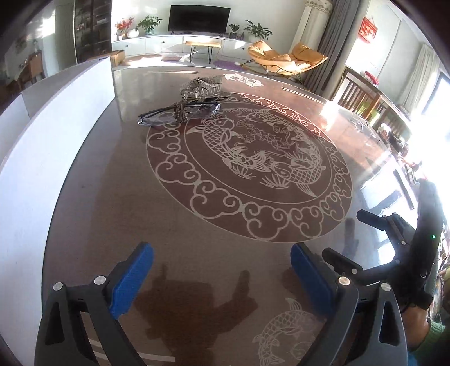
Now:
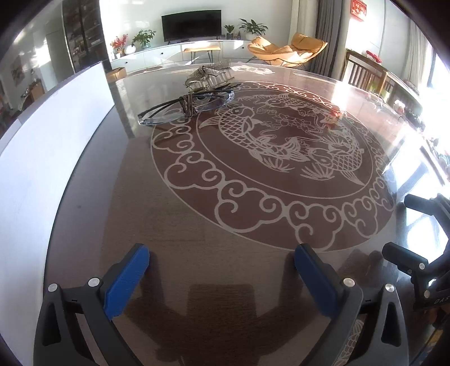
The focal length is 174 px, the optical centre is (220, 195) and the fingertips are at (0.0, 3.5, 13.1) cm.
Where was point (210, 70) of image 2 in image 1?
[203, 83]
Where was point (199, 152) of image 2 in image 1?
[184, 154]
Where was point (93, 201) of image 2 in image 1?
[95, 184]
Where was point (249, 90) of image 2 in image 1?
[235, 102]
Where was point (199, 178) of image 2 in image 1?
[181, 175]
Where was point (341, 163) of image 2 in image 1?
[299, 177]
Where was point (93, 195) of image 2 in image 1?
[96, 179]
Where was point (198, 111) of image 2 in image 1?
[187, 118]
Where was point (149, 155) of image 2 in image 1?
[144, 151]
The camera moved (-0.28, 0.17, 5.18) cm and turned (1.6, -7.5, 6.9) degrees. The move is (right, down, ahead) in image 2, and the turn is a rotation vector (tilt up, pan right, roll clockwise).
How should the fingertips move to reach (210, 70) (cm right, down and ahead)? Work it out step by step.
Same point in image 1: (203, 83)
Lens distortion: too large to triangulate
Estimated depth ≈ 20.0 cm
Right of the camera ≈ -1.5 cm
Down from the camera ≈ -17.8 cm
From the fingertips = (right, down, depth) − fingertips = (-1.5, -17.8, 20.0) − (0.0, 3.5, 13.1) = (-1.5, -21.3, 6.9) cm
Is that point where the fingertips would close? no
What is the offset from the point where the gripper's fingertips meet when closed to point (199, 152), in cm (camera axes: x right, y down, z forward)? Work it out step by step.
Same point in image 1: (184, 154)
Lens distortion: small
Corrected for the turn = (184, 154) rotated by (-1.6, 7.5, -6.9) degrees = (203, 163)
Parallax in y = 163 − 152 = 11 px
Pixels from centre = 163 − 195 = -32 px
Depth = (focal length × move down − pixels from centre × move ahead) / parallax = (174 × 0.17 − (-32) × 5.18) / 11 = (29.58 − (-165.76)) / 11 = 195.34 / 11 = 17.8 cm
Right of the camera ≈ -2.2 cm
Down from the camera ≈ -4.6 cm
From the fingertips = (right, down, depth) − fingertips = (-2.2, -4.6, 17.8) − (0.0, 3.5, 13.1) = (-2.2, -8.1, 4.7) cm
Is that point where the fingertips would close? no
